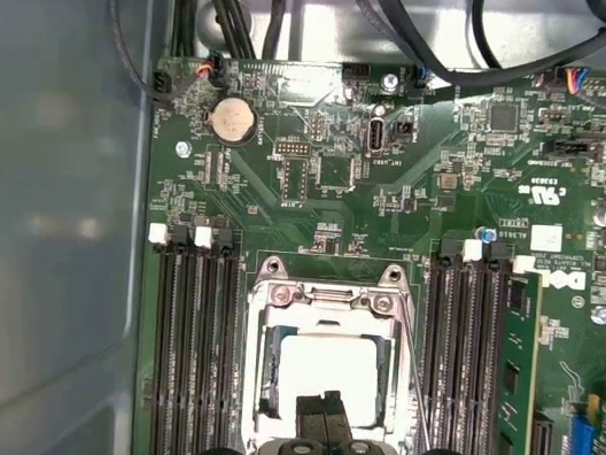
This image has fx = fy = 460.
- For the spot at (336,402) and the silver cpu cover at (326,292), which is farther from the camera? Use a full sentence.
- Of the spot at (336,402) and the silver cpu cover at (326,292), the more distant from the viewpoint is the silver cpu cover at (326,292).
- What is the depth value of the spot at (142,311)? Use a full sentence.
- Along the camera's viewing axis, the spot at (142,311) is 21.5 centimeters out.
- Determine whether the spot at (468,371) is located at a distance greater than 30 centimeters from the camera. (yes/no)
- No
- How far away does the spot at (63,43) sit from the point where this was shot? Use a full sentence.
- From the lens, the spot at (63,43) is about 14.8 centimeters away.
- Out of the spot at (75,262) and the spot at (444,132), which one is the farther away? Use a full sentence.
- Seen from the camera, of the spot at (75,262) and the spot at (444,132) the further one is the spot at (444,132).
- Where along the depth axis is the spot at (141,138), counting from the camera? Use a full sentence.
- From the viewpoint of this photo, the spot at (141,138) is 20.9 centimeters away.
- Measure the silver cpu cover at (326,292) to the spot at (141,138), straight line. Use a full sentence.
- The silver cpu cover at (326,292) and the spot at (141,138) are 11.0 centimeters apart.
